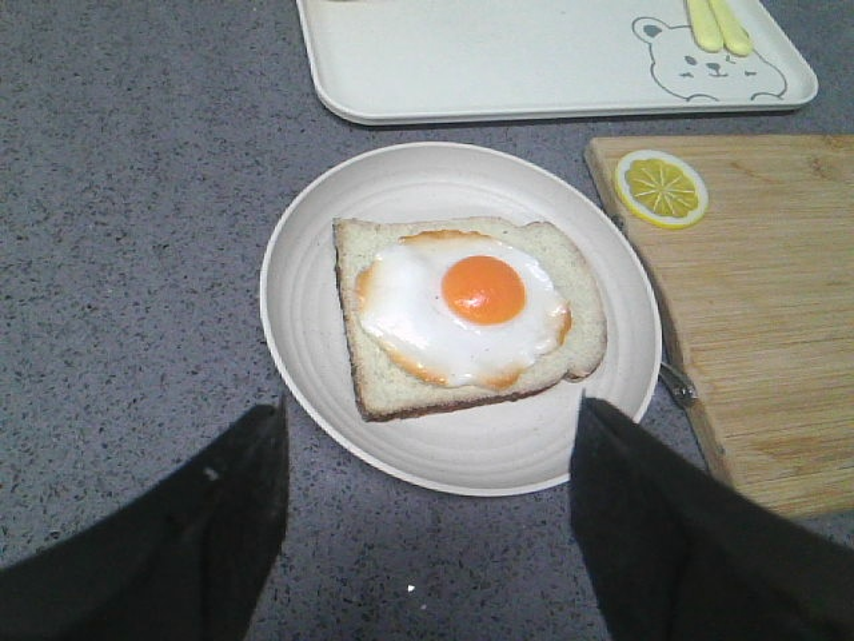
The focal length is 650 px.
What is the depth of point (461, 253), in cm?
33.3
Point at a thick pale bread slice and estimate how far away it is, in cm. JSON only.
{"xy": [390, 393], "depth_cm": 29.4}
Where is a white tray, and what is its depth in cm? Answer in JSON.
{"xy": [392, 60], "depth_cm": 44.3}
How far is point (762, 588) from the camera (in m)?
0.065
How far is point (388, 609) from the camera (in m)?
0.264
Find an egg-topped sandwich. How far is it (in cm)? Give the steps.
Pixel: (470, 313)
Endpoints: (344, 322), (595, 285)
Size in the image = sqrt((595 - 344)**2 + (322 - 285)**2) = 254 px
Actual size ~ 13.4 cm
Depth = focal length * actual size / size in the image = 650 * 13.4 / 254 = 34.3 cm
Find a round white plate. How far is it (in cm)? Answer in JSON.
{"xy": [505, 448], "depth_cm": 30.5}
